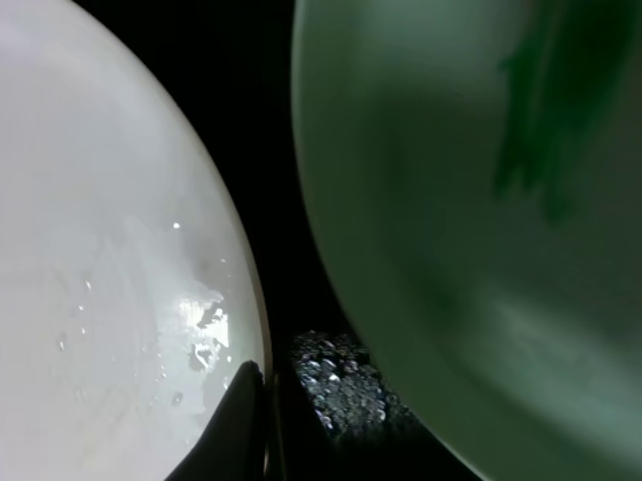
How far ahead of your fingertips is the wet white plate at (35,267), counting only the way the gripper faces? 0.034 m.
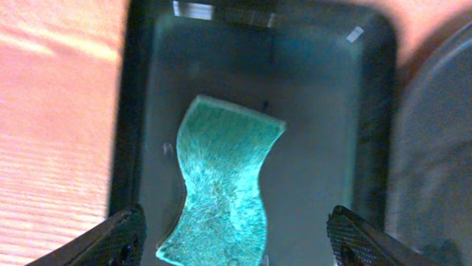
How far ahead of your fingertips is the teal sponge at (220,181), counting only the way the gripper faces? 0.062 m.
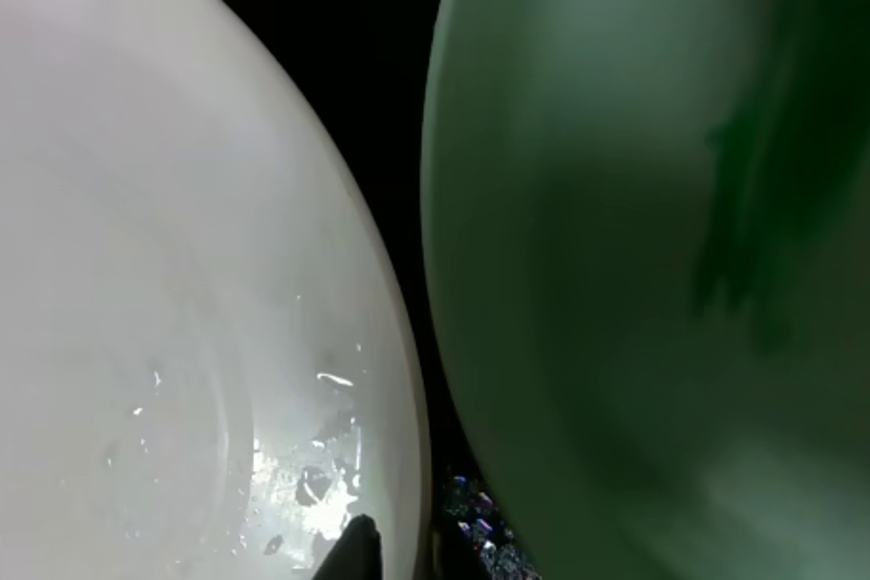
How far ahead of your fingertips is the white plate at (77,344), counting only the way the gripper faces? 0.029 m.
